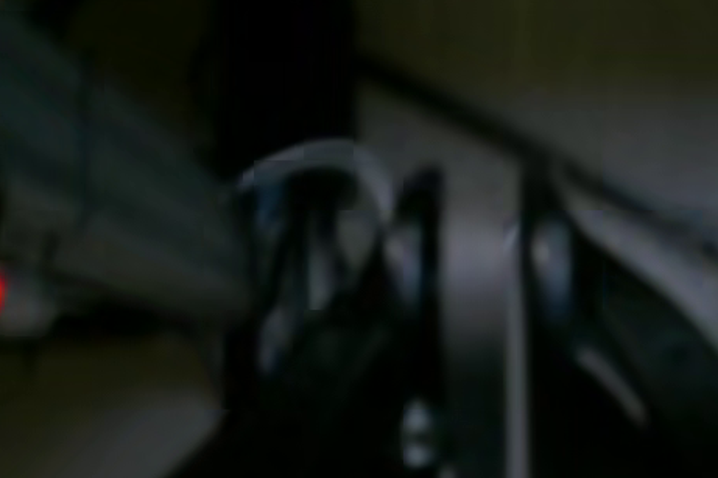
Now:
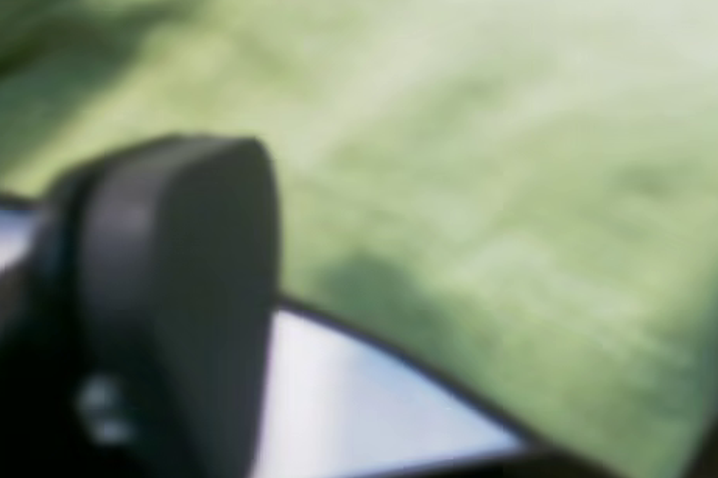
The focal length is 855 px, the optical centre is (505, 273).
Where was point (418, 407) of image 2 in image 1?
out of view
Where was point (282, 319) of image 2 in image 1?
out of view
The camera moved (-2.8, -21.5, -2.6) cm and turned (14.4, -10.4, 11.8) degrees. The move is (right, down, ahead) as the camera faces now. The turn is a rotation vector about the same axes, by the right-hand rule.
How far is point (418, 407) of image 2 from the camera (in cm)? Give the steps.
Same point in image 1: out of view, so can't triangulate
Estimated depth ~ 12.8 cm
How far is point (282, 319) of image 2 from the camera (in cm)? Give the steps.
Same point in image 1: out of view, so can't triangulate
Estimated depth ~ 13.6 cm
